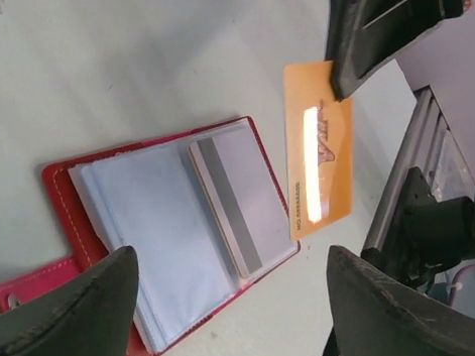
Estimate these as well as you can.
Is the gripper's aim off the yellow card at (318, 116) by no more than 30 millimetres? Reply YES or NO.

NO

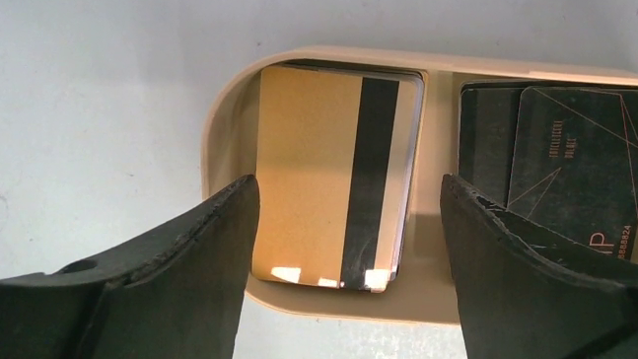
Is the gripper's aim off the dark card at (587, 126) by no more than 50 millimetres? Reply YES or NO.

NO

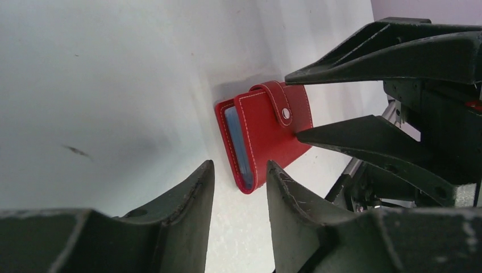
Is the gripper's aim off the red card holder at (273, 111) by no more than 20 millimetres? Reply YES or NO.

NO

